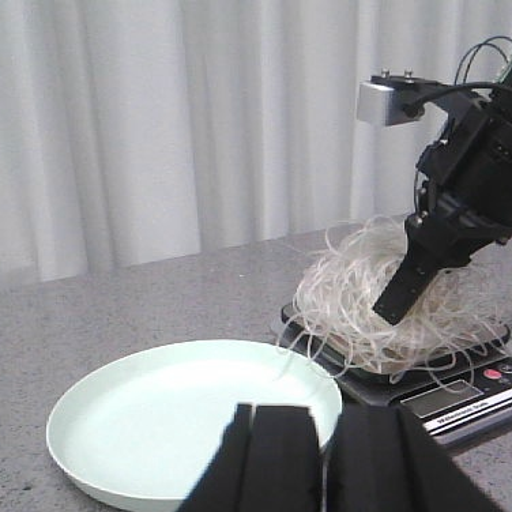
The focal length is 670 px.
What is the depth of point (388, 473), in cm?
9.7
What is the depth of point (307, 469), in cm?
9.5
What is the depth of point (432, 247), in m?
0.405
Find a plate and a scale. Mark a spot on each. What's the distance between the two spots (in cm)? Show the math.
Plate: pixel (134, 432), depth ≈ 43.8 cm
Scale: pixel (507, 380), depth ≈ 45.4 cm
Gap in the image plane ≈ 25.0 cm
Depth gap = 45.4 − 43.8 = 1.6 cm
Distance = √(gap in the image plane² + depth gap²) = √(25.0² + 1.6²) = 25.1 cm
